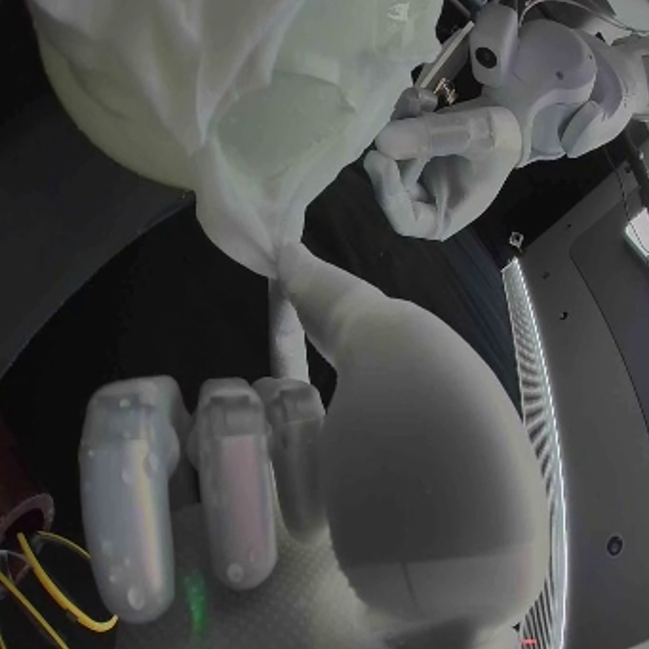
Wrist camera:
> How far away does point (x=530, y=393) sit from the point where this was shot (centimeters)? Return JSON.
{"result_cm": 136.0}
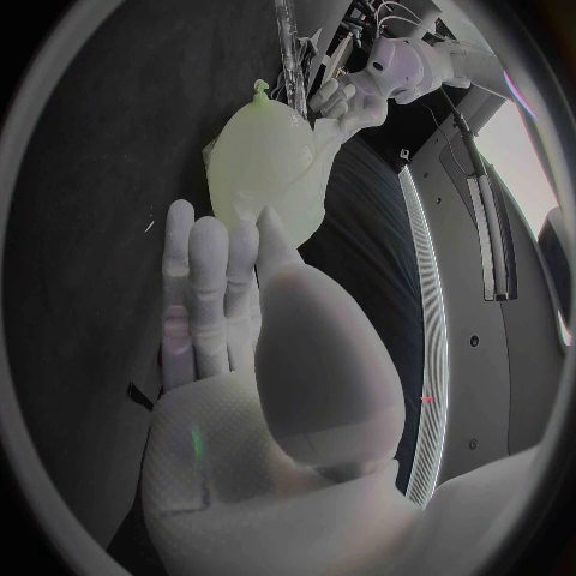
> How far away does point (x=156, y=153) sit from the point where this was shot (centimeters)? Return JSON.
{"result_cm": 9.4}
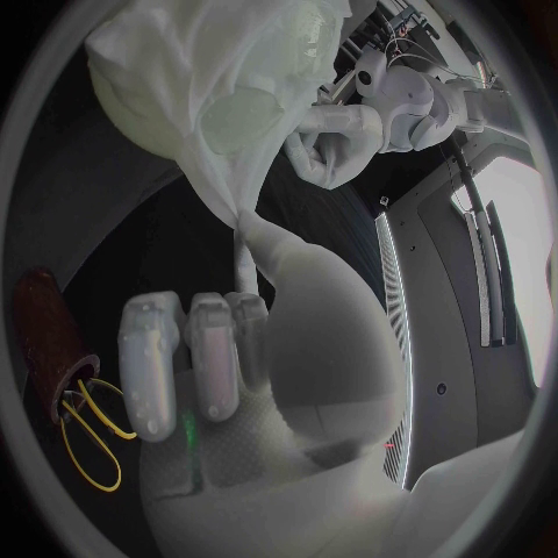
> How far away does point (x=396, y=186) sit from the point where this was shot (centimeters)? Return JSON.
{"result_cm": 194.0}
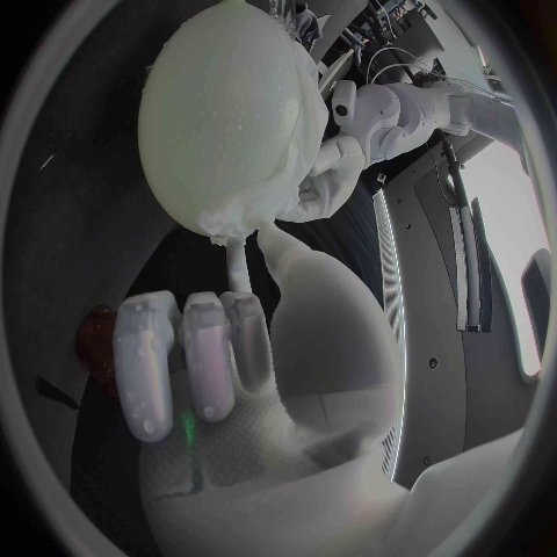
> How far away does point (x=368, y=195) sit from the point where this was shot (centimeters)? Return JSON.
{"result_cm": 209.0}
